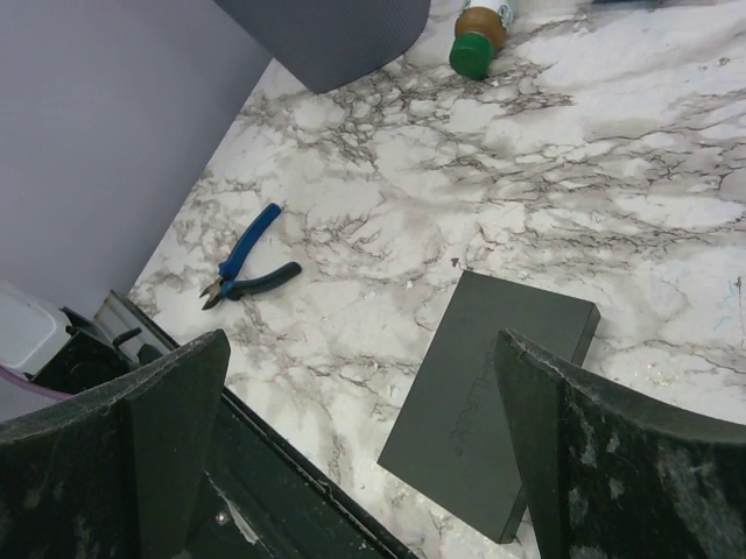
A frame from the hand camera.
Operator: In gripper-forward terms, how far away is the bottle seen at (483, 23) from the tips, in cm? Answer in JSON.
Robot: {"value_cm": 38.6}
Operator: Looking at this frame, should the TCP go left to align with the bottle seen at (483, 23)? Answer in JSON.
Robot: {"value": false}
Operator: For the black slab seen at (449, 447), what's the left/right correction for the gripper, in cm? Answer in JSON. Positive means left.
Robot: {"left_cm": -5.5}
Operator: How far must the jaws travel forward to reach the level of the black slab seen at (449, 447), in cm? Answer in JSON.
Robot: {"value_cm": 3.1}
